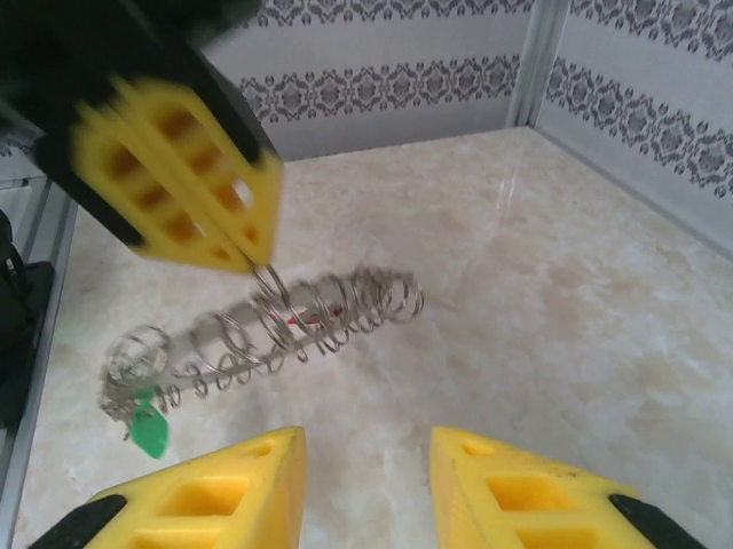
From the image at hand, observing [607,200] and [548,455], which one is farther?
[607,200]

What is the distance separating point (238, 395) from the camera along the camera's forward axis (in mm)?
366

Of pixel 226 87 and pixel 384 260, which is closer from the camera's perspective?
pixel 226 87

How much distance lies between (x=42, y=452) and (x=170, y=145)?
1.043 ft

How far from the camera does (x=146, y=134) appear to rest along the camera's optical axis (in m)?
0.12

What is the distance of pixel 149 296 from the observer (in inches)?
17.61

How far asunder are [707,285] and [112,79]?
568 mm

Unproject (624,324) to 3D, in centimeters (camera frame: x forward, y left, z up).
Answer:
(43.3, -25.0, -4.4)

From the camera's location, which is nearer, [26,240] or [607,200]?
[26,240]

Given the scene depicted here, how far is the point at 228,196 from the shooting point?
0.14 meters

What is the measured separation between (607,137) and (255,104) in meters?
0.53

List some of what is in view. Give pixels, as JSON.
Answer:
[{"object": "green tag", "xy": [147, 429]}, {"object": "small red fleck", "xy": [292, 320]}]

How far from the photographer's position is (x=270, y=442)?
0.271 ft

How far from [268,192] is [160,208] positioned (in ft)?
0.10

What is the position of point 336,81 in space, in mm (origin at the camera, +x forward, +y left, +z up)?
(682, 47, 301)

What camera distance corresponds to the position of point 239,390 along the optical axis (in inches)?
14.52

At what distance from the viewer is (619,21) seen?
627 mm

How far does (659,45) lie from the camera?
581 mm
